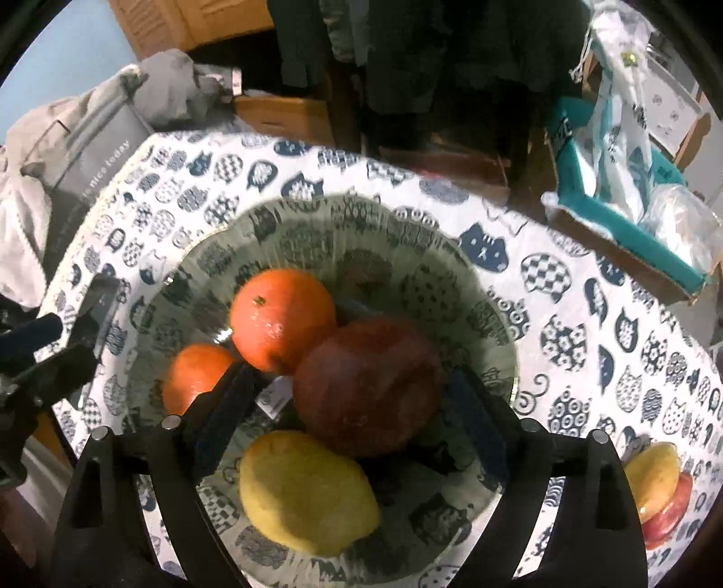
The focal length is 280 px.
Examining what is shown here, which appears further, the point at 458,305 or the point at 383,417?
the point at 458,305

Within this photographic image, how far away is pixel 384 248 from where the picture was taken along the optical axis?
7.78 inches

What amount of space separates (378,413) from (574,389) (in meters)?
0.13

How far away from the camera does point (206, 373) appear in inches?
5.56

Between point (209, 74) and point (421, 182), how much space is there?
0.76 metres

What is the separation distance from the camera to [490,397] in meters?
0.08

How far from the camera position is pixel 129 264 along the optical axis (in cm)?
24.7

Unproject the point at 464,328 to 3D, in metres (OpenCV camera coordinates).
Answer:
(0.070, 0.022, 0.159)

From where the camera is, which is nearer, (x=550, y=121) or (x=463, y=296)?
(x=463, y=296)

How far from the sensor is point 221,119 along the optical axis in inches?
23.88

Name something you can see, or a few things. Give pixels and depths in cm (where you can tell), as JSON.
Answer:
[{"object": "green patterned glass bowl", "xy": [316, 204]}, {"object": "lemon", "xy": [307, 493], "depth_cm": 9.9}, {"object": "yellow-red fruit", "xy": [660, 489]}, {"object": "dark red apple", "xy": [368, 385], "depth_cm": 11.0}]

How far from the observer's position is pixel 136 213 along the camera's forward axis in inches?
10.56

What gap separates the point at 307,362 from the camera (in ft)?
0.40

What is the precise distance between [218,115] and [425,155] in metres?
0.56

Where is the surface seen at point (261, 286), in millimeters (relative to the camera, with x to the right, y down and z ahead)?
(-50, -3, 153)

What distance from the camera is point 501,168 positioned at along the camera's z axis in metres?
0.47

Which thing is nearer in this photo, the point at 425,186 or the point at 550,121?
the point at 425,186

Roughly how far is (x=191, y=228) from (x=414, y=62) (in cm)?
33.7
